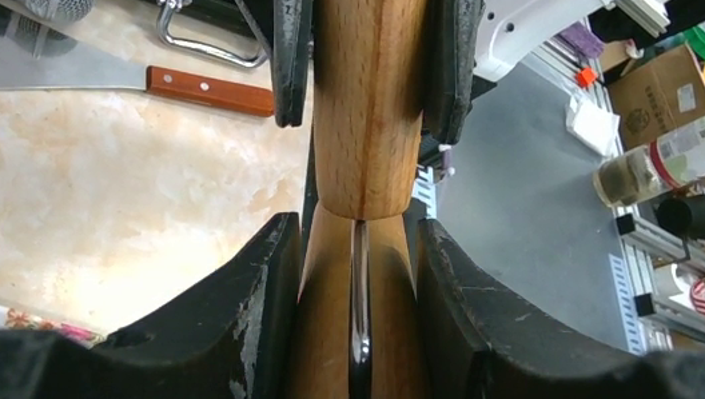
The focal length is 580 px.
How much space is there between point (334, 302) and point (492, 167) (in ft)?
2.086

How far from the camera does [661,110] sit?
2.982 metres

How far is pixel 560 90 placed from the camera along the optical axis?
932 millimetres

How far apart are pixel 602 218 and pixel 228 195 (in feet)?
1.982

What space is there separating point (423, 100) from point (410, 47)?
0.013 m

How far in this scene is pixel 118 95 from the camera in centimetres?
44.0

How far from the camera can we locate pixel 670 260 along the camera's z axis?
0.907 metres

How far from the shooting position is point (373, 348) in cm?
9.9

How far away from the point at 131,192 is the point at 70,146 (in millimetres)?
53

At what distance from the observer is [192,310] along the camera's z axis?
86 mm

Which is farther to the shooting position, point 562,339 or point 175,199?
point 175,199

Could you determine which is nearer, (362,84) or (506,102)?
(362,84)

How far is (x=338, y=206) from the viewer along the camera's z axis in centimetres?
13.1

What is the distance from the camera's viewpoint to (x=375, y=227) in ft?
0.424

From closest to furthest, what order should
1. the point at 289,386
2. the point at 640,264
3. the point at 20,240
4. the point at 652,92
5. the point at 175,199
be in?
the point at 289,386 < the point at 20,240 < the point at 175,199 < the point at 640,264 < the point at 652,92

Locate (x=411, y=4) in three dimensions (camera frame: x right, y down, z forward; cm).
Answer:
(1.2, -3.9, 11.4)

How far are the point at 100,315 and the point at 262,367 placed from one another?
32.8cm

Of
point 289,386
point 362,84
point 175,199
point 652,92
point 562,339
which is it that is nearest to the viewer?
point 562,339

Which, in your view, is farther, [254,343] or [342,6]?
[342,6]

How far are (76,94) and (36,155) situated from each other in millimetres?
60

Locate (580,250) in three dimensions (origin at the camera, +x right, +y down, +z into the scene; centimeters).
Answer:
(30.4, 6.7, 77.2)

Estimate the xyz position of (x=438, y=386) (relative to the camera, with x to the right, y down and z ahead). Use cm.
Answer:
(1.3, 2.9, 9.0)

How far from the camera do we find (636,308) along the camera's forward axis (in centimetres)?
80.4
